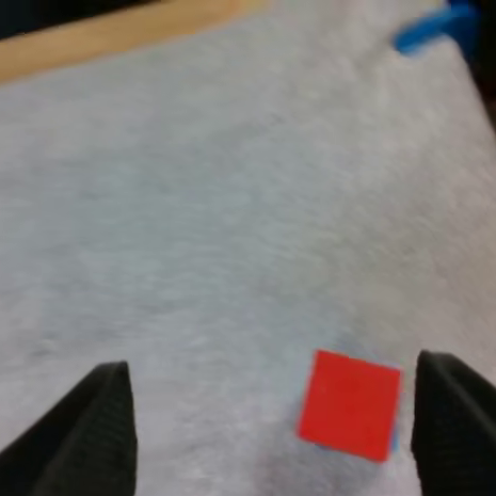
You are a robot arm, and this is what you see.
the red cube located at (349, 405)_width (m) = 0.039
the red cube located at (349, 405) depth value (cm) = 28.1
